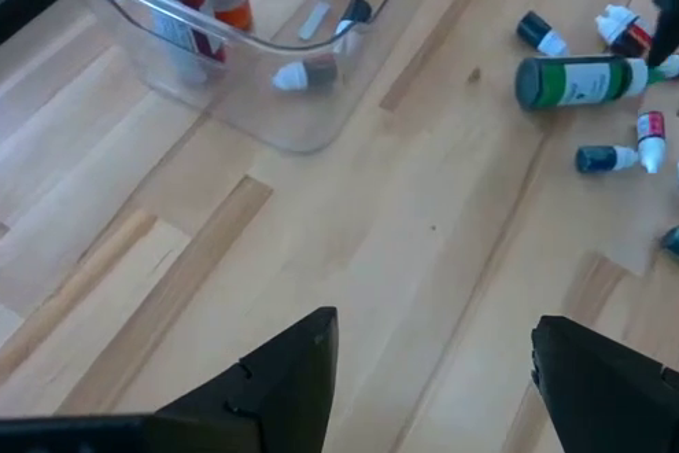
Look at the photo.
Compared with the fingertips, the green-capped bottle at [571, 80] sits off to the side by 111 mm to the right.
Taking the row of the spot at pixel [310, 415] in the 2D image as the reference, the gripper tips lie above it.
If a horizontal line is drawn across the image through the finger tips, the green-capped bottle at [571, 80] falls above it.
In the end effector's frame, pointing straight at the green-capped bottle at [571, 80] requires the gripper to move up.
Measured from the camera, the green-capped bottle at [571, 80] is 315 mm away.
